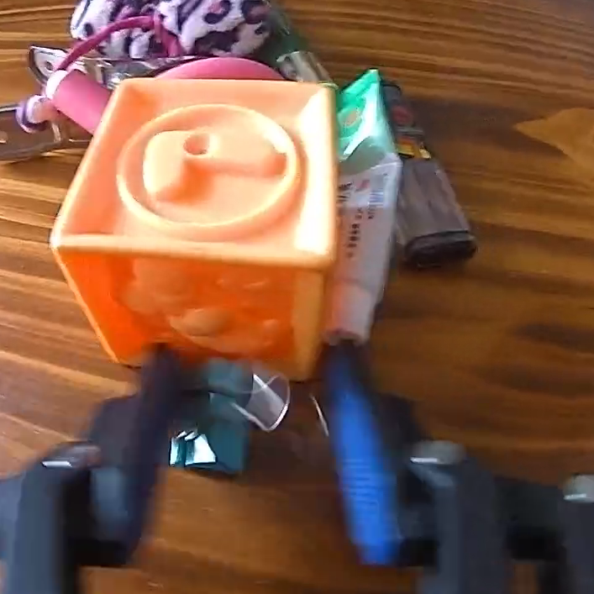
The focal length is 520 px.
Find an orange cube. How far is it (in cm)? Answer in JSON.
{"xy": [194, 232], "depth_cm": 9.6}
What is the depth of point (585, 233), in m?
0.155
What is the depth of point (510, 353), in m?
0.130
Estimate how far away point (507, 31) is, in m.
0.242
